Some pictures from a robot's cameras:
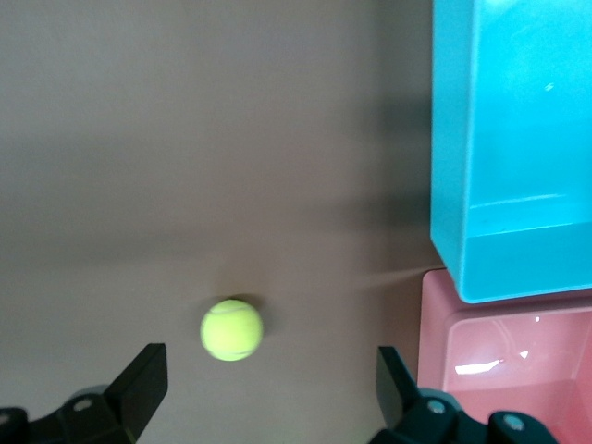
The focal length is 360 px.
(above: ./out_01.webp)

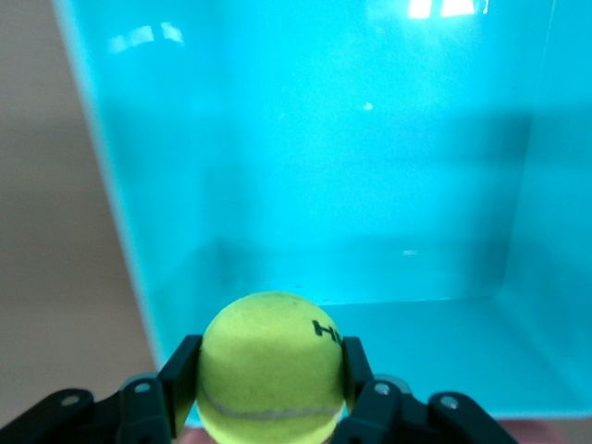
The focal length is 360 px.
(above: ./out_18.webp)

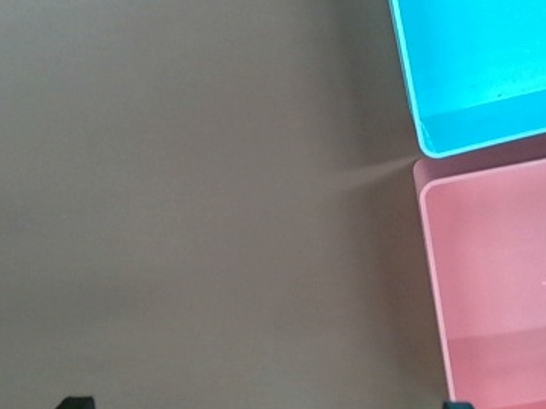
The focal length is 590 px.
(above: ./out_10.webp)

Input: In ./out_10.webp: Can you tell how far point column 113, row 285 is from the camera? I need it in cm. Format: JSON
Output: {"estimate_cm": 61.9}
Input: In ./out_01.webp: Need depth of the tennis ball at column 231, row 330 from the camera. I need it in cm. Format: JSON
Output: {"estimate_cm": 39.9}
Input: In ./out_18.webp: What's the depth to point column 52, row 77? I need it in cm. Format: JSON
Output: {"estimate_cm": 23.0}
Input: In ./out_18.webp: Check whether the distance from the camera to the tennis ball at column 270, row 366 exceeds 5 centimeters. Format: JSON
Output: {"estimate": true}
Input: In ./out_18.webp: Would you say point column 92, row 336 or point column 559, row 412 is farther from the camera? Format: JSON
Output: {"estimate": "point column 92, row 336"}
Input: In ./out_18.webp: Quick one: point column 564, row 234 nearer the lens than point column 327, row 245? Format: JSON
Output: {"estimate": true}
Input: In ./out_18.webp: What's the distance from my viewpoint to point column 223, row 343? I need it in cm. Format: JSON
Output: {"estimate_cm": 13.0}
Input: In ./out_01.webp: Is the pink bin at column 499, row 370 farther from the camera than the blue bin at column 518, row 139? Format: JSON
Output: {"estimate": true}
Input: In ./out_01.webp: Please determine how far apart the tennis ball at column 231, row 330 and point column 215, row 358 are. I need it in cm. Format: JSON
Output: {"estimate_cm": 10.1}
